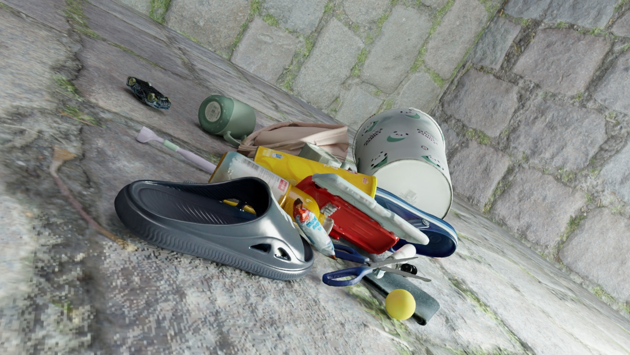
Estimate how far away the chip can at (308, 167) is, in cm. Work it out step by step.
Opposite edges: (253, 159), (375, 192)
Real size parallel to the image plane ≈ 21.7 cm
Size in pixels = sqrt((375 - 253)^2 + (192 - 159)^2) = 126 px
Focal length ≈ 450 px
Distance = focal length * real size / size in pixels = 450 * 21.7 / 126 = 77.5 cm
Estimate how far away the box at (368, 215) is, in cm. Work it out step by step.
Opposite edges: (317, 173), (420, 244)
Real size parallel to the image plane ≈ 20.1 cm
Size in pixels = sqrt((420 - 317)^2 + (244 - 173)^2) = 125 px
Distance = focal length * real size / size in pixels = 450 * 20.1 / 125 = 72.4 cm
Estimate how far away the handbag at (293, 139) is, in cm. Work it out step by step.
Opposite edges: (240, 142), (348, 147)
Real size parallel to the image plane ≈ 22.8 cm
Size in pixels = sqrt((348 - 240)^2 + (147 - 142)^2) = 108 px
Distance = focal length * real size / size in pixels = 450 * 22.8 / 108 = 95.0 cm
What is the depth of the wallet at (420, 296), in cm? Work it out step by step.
Opposite edges: (374, 270), (432, 316)
Real size parallel to the image plane ≈ 11.3 cm
Size in pixels = sqrt((432 - 374)^2 + (316 - 270)^2) = 74 px
Distance = focal length * real size / size in pixels = 450 * 11.3 / 74 = 68.7 cm
